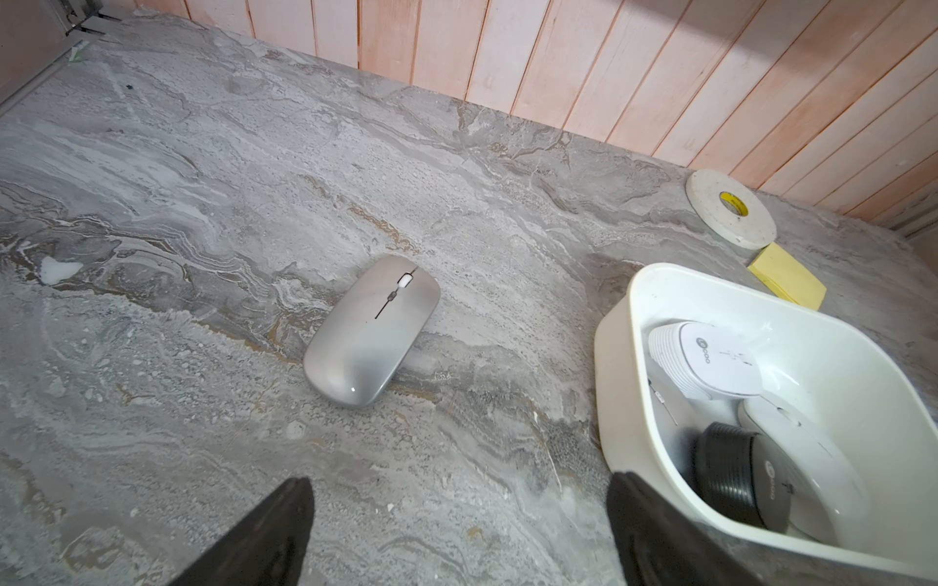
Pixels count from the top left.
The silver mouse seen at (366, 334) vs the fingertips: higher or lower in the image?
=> higher
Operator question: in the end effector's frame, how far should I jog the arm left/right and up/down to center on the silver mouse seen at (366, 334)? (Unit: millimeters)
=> 59 left / 24 down
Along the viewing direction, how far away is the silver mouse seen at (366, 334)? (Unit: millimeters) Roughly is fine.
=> 207
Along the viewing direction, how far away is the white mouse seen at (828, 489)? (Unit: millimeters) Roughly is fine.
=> 225
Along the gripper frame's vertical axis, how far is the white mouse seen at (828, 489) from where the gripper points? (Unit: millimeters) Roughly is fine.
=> 123 down
